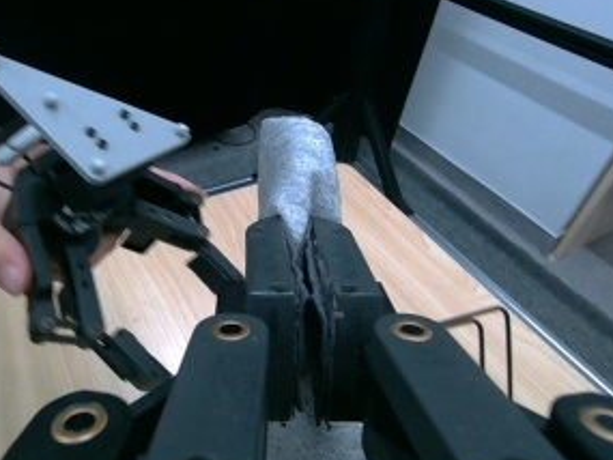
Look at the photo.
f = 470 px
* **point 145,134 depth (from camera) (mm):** 220
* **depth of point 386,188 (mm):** 1605
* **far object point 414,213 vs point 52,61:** point 414,213
